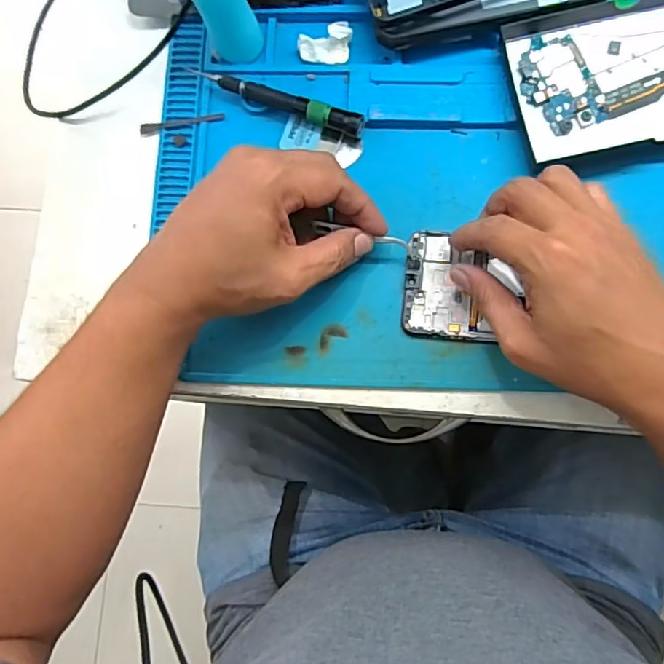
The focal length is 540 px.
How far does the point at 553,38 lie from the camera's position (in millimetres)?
370

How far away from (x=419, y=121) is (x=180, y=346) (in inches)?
8.75

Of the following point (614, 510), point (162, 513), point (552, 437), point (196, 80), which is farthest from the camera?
point (162, 513)

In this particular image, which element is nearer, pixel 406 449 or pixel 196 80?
pixel 196 80

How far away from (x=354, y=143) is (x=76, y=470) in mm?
275

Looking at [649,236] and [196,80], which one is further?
[196,80]

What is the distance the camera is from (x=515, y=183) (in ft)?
0.990

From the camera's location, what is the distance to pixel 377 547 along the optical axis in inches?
15.84

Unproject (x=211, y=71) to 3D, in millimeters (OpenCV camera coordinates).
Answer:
(-83, -189, 422)

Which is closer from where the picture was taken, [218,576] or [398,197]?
[398,197]

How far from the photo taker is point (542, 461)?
529 mm

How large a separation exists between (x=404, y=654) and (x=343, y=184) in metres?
0.272

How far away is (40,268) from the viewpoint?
1.374 feet

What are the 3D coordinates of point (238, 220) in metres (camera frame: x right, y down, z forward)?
(-0.046, -0.058, 0.302)

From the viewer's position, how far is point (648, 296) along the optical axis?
0.858 ft

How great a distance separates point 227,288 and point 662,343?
0.231 meters

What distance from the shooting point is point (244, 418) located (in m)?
0.604

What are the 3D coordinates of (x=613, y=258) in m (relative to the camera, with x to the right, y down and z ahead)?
(0.145, -0.038, 0.263)

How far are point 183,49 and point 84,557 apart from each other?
0.355 meters

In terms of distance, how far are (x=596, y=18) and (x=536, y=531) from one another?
1.402ft

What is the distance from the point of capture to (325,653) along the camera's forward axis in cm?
28.9

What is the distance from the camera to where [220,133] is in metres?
0.414

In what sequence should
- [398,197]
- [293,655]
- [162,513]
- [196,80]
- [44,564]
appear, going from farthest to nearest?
[162,513] → [196,80] → [398,197] → [44,564] → [293,655]
